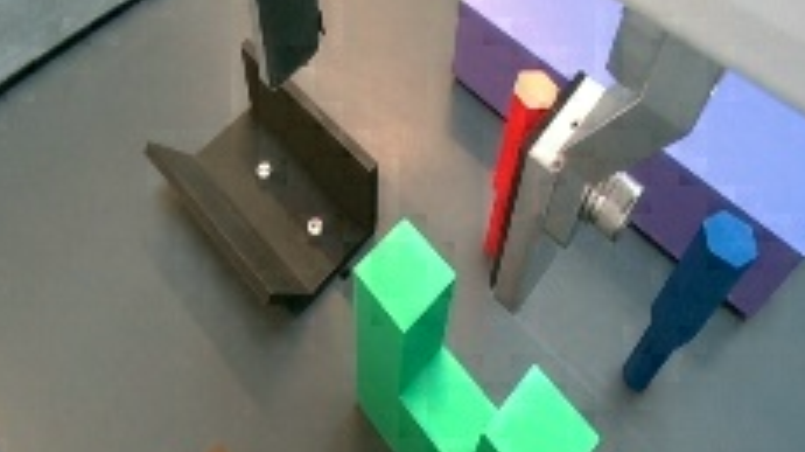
As for the blue peg and the fixture, the farther away is the fixture.
The true length of the blue peg, not its pixel size, is 9.9 cm.
